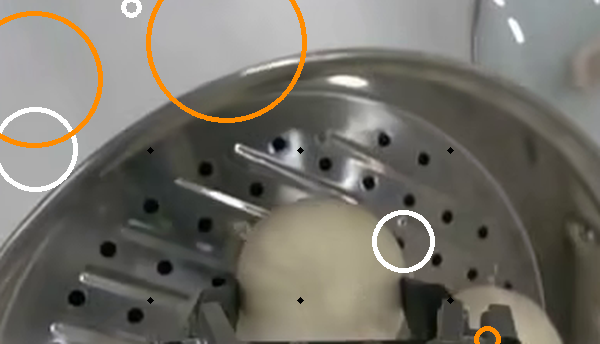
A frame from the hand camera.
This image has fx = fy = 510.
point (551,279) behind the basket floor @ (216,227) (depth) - 2 inches
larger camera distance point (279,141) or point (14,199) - point (14,199)
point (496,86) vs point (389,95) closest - point (496,86)
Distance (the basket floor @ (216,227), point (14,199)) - 7 inches
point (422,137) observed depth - 10 inches
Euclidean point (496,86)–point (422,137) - 3 inches
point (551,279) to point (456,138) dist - 4 inches
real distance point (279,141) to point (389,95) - 2 inches
